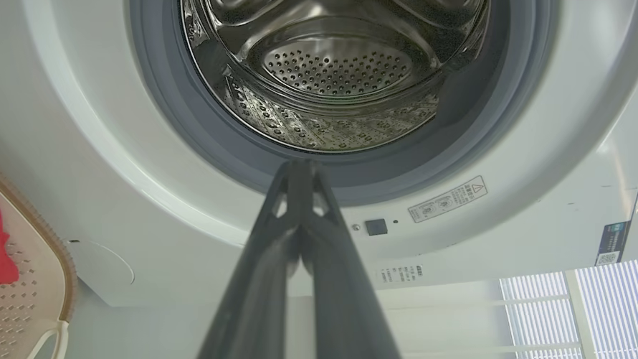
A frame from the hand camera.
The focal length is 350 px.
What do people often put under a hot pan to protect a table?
A trivet
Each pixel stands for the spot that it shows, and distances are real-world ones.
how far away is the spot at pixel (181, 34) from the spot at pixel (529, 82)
33.7 cm.
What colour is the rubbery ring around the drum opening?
Grey
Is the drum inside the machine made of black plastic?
No, the drum is shiny, silver-coloured metal.
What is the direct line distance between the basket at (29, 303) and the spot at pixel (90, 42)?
30.2 cm.
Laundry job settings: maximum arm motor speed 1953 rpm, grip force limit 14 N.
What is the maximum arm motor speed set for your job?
The maximum arm motor speed is 1953 rpm.
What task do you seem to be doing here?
I seem to be doing laundry, loading or unloading a front-loading washing machine.
